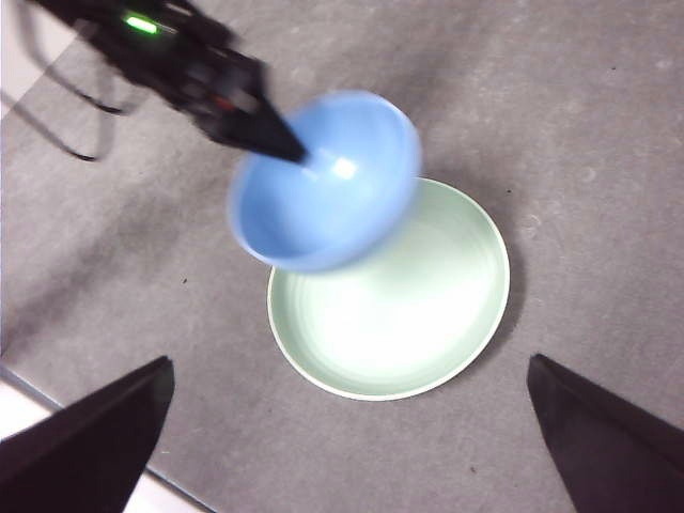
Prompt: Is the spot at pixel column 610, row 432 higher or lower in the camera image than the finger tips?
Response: The spot at pixel column 610, row 432 is lower in the camera image.

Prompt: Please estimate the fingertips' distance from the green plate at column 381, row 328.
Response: Estimated at 0.271 m.

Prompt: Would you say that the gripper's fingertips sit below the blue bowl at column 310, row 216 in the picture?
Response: Yes.

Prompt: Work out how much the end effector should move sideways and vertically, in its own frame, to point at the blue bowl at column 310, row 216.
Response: The in-plane displacement from the gripper axis to the blue bowl at column 310, row 216 amounts to 0.031 m to the left and 0.033 m down.

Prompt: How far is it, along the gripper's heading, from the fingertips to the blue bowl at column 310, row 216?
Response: About 0.248 m.

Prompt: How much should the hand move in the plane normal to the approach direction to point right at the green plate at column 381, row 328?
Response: Shift 0.024 m to the right and 0.126 m down.

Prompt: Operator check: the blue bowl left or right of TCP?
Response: Left, that's it.

